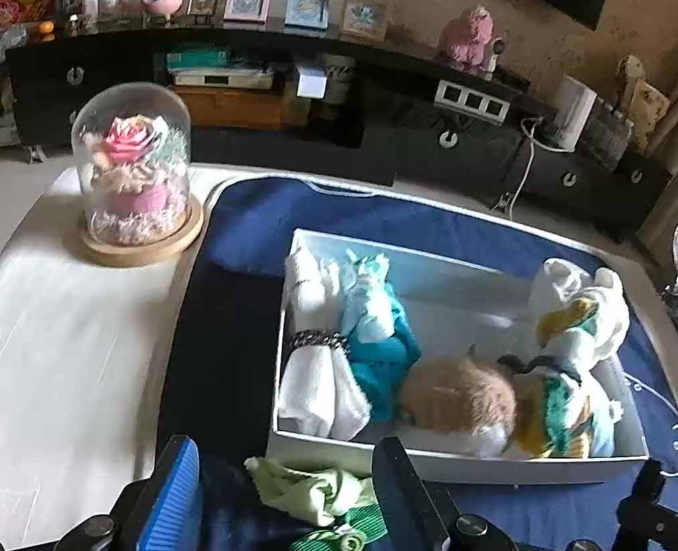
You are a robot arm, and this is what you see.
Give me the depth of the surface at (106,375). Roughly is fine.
About 24 centimetres.
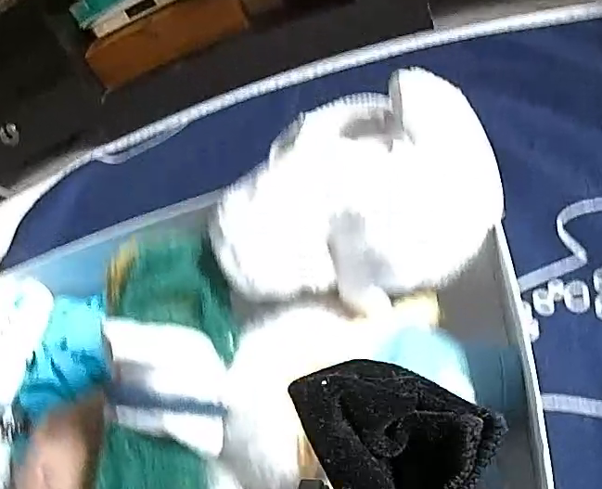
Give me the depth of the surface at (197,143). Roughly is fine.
About 42 centimetres.
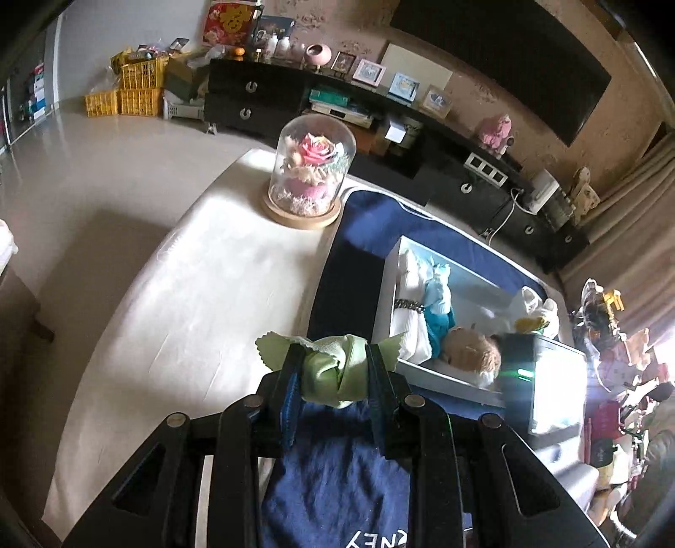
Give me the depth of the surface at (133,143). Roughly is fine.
About 93 centimetres.
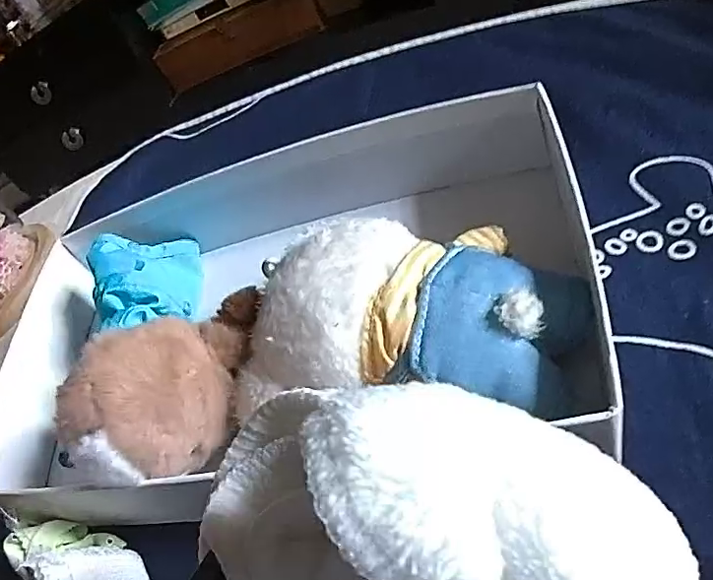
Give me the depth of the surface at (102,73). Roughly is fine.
About 119 centimetres.
